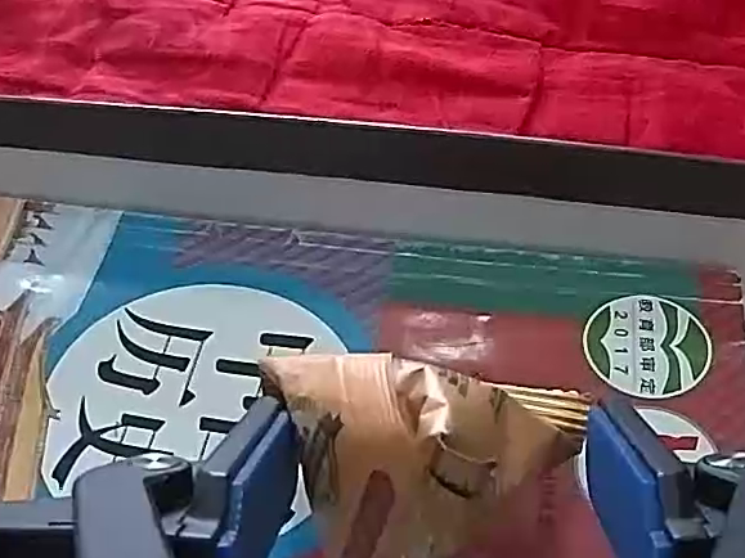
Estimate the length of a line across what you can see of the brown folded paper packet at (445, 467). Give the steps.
Actual span ~ 3.9 cm
Edge pixels: (314, 509), (565, 429)
Apparent span = sqrt((565 - 314)**2 + (509 - 429)**2) = 263 px
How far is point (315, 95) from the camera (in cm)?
29.7
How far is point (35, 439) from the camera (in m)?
0.189
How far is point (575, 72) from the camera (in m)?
0.314
